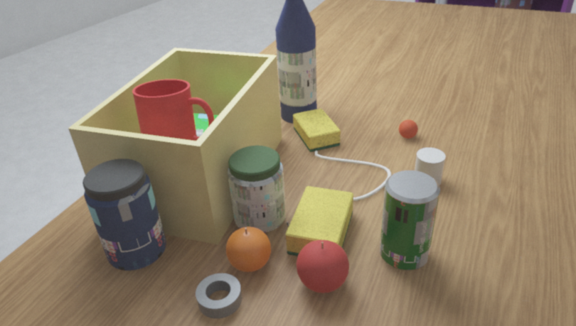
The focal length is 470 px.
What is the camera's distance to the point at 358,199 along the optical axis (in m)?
0.75

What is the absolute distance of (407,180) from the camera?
1.943 ft

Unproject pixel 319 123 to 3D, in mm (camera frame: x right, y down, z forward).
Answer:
(59, -74, 892)

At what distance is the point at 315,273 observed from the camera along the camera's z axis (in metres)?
0.57

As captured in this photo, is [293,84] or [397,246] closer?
[397,246]

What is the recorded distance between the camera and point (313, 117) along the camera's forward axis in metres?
0.91

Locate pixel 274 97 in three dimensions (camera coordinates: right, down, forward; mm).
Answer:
(-25, -116, 842)

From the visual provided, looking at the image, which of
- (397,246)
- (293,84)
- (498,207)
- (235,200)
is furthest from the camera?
(293,84)

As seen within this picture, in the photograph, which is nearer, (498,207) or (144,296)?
(144,296)

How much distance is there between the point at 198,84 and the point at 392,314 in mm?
551

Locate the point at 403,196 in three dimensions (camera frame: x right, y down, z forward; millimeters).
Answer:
(138, 40, 566)

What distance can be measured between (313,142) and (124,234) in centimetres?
38.5

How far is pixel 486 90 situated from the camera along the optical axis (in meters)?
1.04

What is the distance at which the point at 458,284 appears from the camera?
607 mm

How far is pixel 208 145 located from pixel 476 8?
123.3 centimetres

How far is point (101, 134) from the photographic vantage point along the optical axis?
0.63 m

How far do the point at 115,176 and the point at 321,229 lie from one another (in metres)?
0.28

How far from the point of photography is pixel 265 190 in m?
0.65

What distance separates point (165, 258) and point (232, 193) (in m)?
0.13

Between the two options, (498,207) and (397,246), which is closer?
(397,246)

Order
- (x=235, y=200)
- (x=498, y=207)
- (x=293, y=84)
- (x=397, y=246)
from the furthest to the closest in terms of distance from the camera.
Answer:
(x=293, y=84) > (x=498, y=207) > (x=235, y=200) > (x=397, y=246)

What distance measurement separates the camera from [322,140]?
869mm

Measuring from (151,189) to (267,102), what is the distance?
0.27 m
